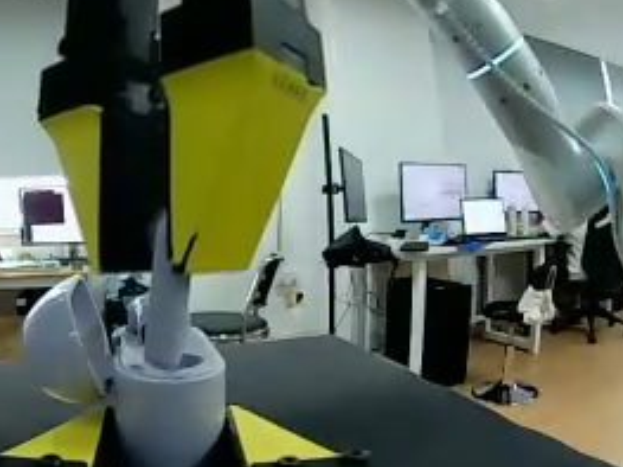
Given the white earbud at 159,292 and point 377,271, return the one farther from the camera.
point 377,271

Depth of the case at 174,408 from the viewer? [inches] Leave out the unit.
3.4

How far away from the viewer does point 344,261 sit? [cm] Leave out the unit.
236.0

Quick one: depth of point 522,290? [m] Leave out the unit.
3.616

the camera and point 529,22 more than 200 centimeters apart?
Yes.

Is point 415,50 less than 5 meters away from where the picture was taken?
Yes.

